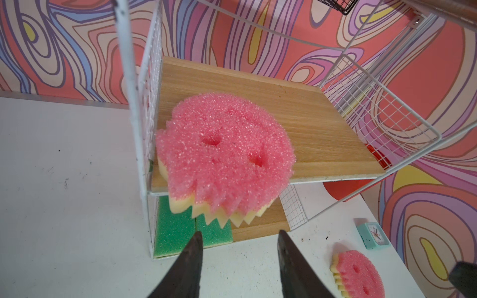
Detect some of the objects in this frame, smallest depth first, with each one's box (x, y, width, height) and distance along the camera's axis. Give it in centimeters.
- pink sponge: [157, 93, 138, 123]; 11.6 cm
- green sponge: [154, 196, 42, 62]; 29.7 cm
- green sponge: [196, 214, 37, 34]; 31.5 cm
- pink sponge: [330, 250, 55, 48]; 35.6 cm
- teal clock: [357, 223, 34, 27]; 44.6 cm
- wire shelf rack: [114, 0, 363, 256]; 53.5 cm

